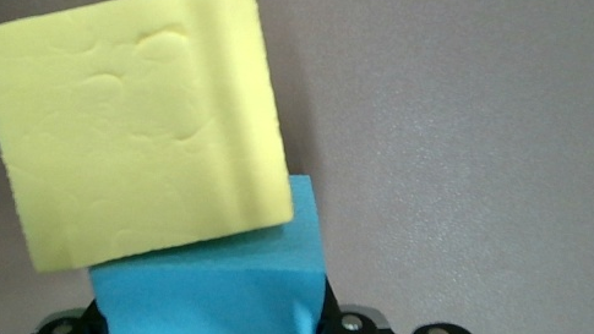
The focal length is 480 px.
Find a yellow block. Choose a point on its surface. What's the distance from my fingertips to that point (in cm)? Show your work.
Where the fingertips would meet: pixel (221, 278), depth ≈ 16.4 cm
Yellow block: pixel (131, 104), depth ≈ 10.2 cm
Forward = object depth − fingertip depth = 10.2 − 16.4 = -6.2 cm
Right of the fingertips ≈ -1.5 cm
Down from the fingertips ≈ -6.0 cm
Total distance = √(forward² + right² + down²) = √((-6.2)² + (-1.5)² + (-6.0)²) = 8.8 cm
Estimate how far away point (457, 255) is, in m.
0.174
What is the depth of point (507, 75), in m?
0.162
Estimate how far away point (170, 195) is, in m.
0.105
